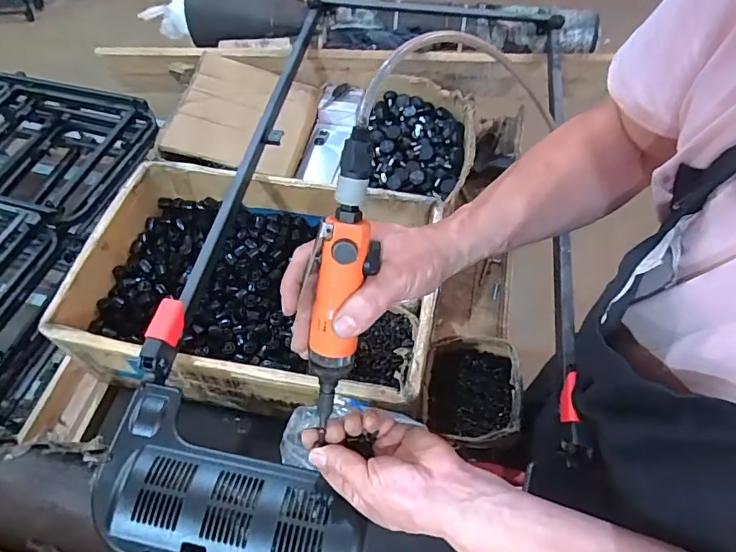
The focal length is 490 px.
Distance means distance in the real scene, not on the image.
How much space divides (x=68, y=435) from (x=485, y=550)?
0.72 m

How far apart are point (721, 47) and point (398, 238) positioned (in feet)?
0.78

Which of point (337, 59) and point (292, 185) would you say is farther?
point (337, 59)

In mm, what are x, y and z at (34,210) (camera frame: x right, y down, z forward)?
(-899, -177, 1276)

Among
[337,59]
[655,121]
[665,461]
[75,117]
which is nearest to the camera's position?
[665,461]

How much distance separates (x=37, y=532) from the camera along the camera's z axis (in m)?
0.51

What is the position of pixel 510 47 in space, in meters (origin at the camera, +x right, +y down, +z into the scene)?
(0.292, -0.473, 1.031)

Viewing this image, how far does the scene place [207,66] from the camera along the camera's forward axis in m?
1.00

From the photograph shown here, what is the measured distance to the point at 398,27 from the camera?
100.9 cm

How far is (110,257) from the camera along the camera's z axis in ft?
2.50

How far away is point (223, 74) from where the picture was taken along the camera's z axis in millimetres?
1009

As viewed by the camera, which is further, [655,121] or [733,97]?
[655,121]

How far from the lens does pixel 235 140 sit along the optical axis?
936 mm

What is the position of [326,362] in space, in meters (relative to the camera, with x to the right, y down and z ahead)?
(-0.036, 0.073, 0.410)

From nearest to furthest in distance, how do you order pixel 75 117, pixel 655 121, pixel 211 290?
pixel 655 121, pixel 211 290, pixel 75 117

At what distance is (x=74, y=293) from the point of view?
71.8cm

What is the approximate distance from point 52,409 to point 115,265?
0.903ft

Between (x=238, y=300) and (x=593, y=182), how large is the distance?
560mm

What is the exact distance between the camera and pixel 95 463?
0.54m

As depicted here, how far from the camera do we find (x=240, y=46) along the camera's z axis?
107.6 cm

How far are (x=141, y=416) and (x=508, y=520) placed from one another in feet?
1.29

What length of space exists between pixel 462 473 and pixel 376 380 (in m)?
0.32

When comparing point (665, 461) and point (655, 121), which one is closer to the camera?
point (665, 461)
